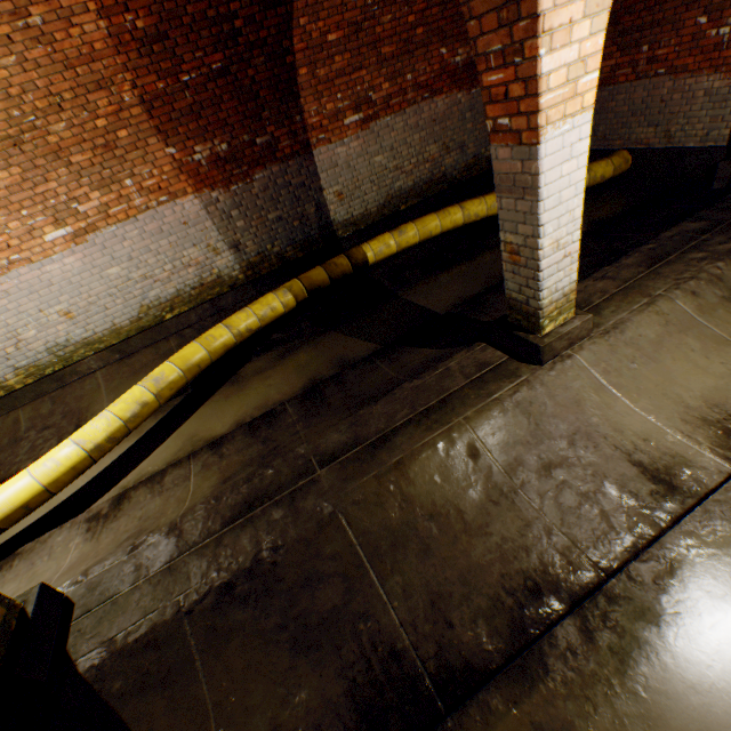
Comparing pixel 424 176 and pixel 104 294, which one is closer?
pixel 104 294

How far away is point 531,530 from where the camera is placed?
8.52 feet

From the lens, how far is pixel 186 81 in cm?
504

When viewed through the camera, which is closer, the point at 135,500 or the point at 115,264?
the point at 135,500

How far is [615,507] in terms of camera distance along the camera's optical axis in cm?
257

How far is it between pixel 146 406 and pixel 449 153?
721cm

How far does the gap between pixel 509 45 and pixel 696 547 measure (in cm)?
337

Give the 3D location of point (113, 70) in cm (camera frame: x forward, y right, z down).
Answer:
(457, -315, -369)

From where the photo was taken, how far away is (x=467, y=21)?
2.33 m

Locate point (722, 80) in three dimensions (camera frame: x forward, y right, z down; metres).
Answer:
(5.40, 5.27, -4.21)

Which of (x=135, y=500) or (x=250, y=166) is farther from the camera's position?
(x=250, y=166)

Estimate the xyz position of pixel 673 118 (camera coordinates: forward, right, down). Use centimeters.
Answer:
(611, 514, -413)

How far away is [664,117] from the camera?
621 cm

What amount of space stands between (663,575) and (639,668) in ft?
1.92

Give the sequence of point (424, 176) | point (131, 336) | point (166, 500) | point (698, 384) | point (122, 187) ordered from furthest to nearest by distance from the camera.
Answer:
point (424, 176), point (131, 336), point (122, 187), point (166, 500), point (698, 384)

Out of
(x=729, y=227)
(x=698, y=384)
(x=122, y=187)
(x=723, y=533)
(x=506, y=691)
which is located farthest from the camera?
(x=122, y=187)

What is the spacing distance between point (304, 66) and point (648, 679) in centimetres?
770

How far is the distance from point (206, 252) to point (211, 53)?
2.75m

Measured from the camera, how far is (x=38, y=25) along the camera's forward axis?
3.90 m

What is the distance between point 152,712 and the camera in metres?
2.30

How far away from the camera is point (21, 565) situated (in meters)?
3.74

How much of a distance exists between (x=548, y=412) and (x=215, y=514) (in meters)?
2.96

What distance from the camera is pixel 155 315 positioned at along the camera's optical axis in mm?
6418
